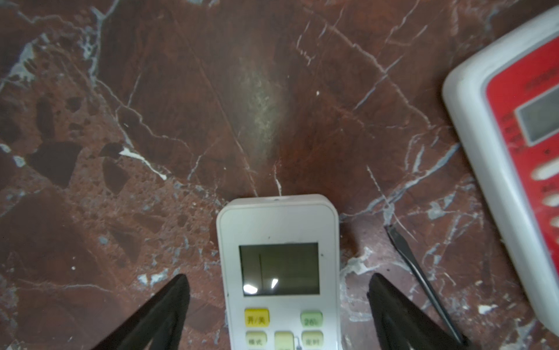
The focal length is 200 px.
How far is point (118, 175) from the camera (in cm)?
10.5
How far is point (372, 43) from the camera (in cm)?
8.9
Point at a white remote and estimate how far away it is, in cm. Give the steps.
Location: (277, 224)
Opposite edges: (221, 274), (339, 271)
Size in the image = √((339 - 221)² + (274 - 271)²) = 118 px
Actual size ≈ 5.5 cm
Depth = focal length × actual size / size in the image = 200 × 5.5 / 118 = 9.3 cm
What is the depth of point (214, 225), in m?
0.106
